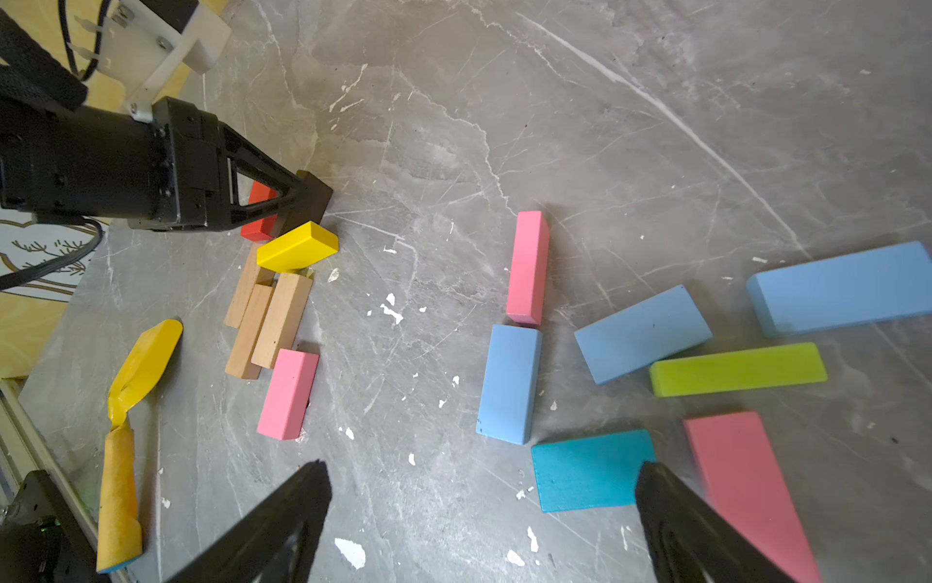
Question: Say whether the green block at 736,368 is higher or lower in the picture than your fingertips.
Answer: higher

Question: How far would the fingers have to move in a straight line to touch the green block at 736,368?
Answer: 4.8 inches

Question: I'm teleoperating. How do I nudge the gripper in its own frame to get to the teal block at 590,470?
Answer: 2.2 inches right, 2.3 inches down and 1.8 inches forward

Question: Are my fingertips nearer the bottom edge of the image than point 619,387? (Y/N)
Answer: Y

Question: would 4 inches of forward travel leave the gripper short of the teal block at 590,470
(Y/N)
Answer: N

